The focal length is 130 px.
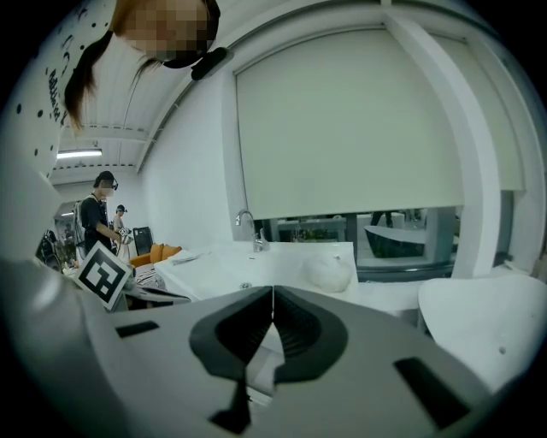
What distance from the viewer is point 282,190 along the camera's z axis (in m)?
0.858

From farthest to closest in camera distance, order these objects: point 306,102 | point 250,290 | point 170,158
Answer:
point 170,158 → point 306,102 → point 250,290

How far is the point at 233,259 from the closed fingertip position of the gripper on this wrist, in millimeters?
714

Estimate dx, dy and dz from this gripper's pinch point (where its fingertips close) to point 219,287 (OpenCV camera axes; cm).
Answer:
(-29.0, 30.4, 50.2)

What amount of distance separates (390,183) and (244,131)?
1.105m

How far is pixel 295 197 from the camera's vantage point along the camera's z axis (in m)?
0.822

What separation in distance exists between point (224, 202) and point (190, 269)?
504 mm

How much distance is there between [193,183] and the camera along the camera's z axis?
3.486ft

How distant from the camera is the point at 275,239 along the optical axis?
1404 millimetres

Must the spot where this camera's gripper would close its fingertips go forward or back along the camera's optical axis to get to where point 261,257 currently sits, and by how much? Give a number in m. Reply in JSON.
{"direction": "forward", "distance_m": 0.580}

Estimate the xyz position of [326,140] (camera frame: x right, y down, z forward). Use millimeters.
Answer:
(304, -473, 671)

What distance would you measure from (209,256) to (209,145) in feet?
2.830

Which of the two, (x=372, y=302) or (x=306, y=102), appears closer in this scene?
(x=372, y=302)

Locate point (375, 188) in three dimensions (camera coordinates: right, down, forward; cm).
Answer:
(54.9, -17.1, 59.1)

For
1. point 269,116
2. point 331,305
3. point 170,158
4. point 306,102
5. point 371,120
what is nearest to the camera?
point 331,305

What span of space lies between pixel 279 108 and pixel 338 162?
0.590 metres

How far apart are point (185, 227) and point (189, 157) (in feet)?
2.419

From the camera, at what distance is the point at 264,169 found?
89.9 cm

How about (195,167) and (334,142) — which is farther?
(195,167)

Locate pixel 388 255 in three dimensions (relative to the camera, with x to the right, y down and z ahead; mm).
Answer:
(1161, 364, 1045)

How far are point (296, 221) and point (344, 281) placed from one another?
3.846ft

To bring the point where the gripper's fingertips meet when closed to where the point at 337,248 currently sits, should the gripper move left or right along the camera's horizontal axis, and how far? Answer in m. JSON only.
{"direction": "right", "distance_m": 0.292}

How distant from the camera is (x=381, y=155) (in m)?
0.541

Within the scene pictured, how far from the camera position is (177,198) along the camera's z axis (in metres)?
1.277

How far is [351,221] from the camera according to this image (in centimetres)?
71.5

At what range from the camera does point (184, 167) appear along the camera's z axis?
113.0cm
